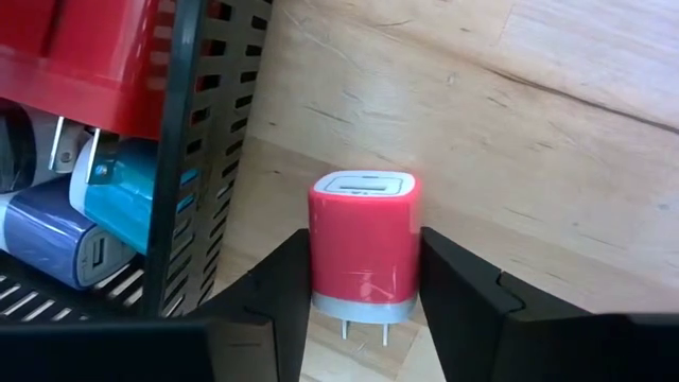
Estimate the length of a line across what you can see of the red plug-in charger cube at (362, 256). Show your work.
Actual size ≈ 2.9 cm
Opposite edges: (311, 256), (419, 258)
Size in the image = √((419 - 311)² + (258 - 256)²) = 108 px
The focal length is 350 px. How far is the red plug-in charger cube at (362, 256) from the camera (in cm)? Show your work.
Distance from the camera = focal length × actual size / size in the image = 350 × 2.9 / 108 = 9.4 cm
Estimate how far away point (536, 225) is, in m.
0.101
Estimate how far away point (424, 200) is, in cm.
10.7
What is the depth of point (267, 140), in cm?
11.5
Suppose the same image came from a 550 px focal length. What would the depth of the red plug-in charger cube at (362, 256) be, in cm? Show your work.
Distance from the camera = focal length × actual size / size in the image = 550 × 2.9 / 108 = 14.8 cm
